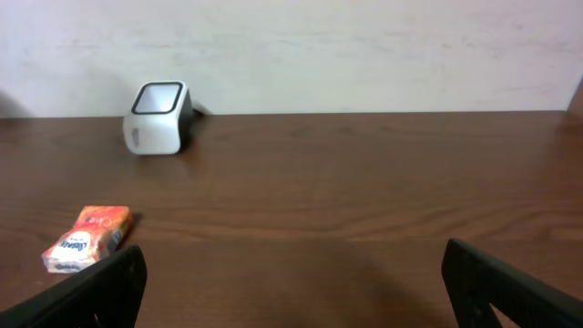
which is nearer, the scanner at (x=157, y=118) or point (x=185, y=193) point (x=185, y=193)
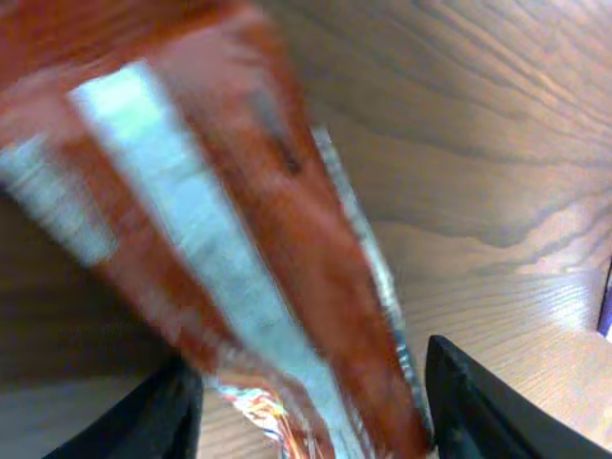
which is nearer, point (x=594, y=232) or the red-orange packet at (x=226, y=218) the red-orange packet at (x=226, y=218)
